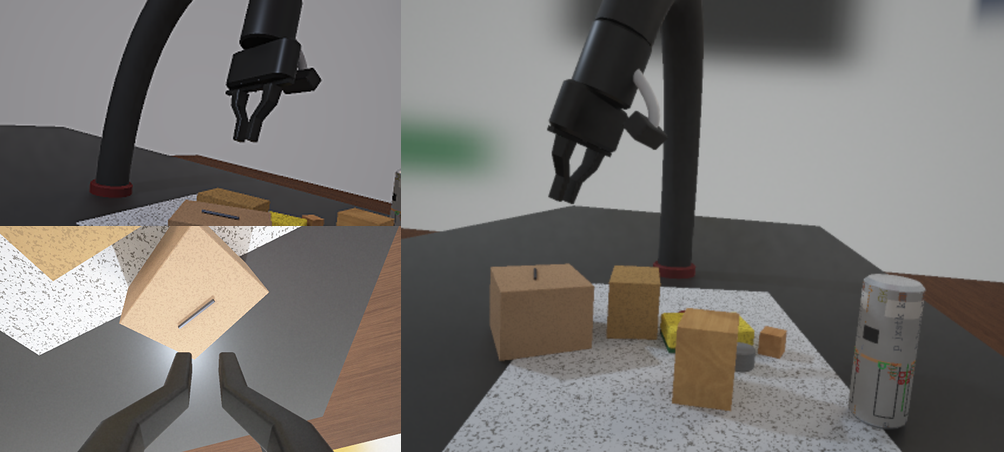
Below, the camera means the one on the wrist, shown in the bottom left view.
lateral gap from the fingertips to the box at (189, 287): 1.6 centimetres left.
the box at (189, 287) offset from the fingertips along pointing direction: 9.0 centimetres.
